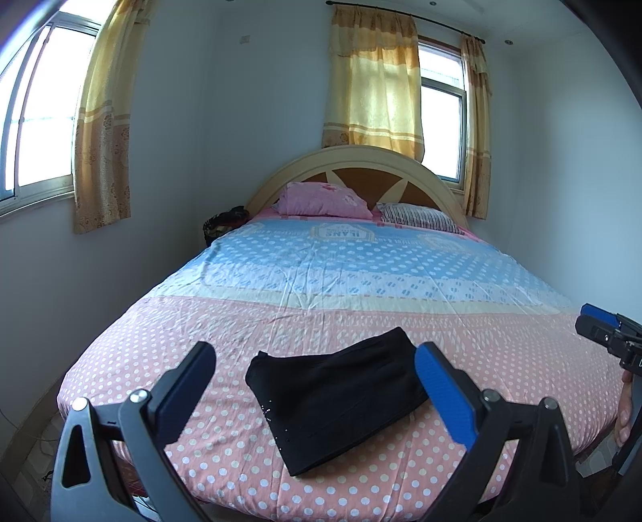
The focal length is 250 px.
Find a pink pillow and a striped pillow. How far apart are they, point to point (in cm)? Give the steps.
Pink pillow: pixel (301, 198), depth ≈ 151.8 cm
Striped pillow: pixel (409, 214), depth ≈ 162.8 cm
Gap across the image ≈ 75.8 cm
Depth gap = 162.8 - 151.8 = 11.0 cm
Distance = sqrt(gap across the image^2 + depth gap^2) = sqrt(75.8^2 + 11.0^2) = 76.6 cm
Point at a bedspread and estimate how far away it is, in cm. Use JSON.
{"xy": [277, 287], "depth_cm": 64.6}
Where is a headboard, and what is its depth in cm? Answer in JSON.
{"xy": [380, 174], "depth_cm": 180.7}
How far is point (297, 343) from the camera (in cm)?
44.3
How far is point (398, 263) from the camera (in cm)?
87.3
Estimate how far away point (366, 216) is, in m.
1.553
